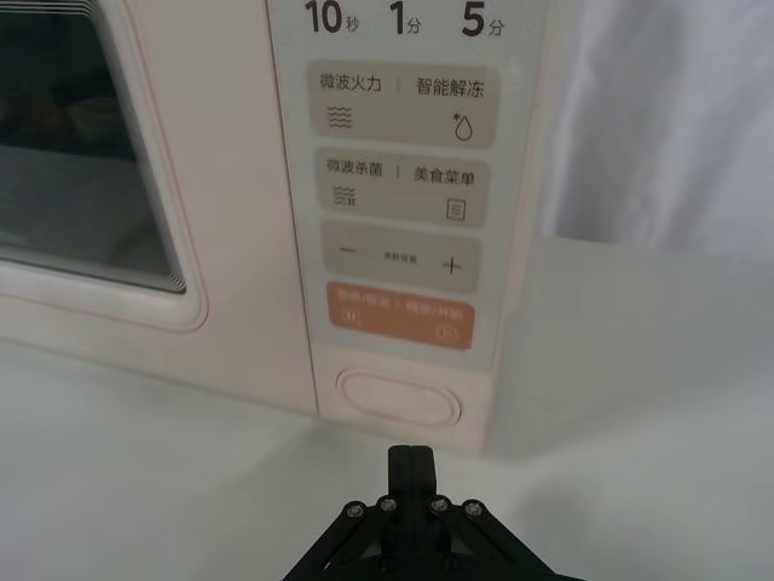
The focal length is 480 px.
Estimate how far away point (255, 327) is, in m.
0.217
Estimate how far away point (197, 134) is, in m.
0.170
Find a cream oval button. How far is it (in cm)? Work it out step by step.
Location: (402, 400)
Endpoints: (339, 388), (461, 411)
Span in the image = sqrt((461 - 339)^2 + (411 - 388)^2) = 124 px
Actual span ≈ 5.7 cm
Depth = focal length * actual span / span in the image = 480 * 5.7 / 124 = 22.1 cm
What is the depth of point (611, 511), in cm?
21.7
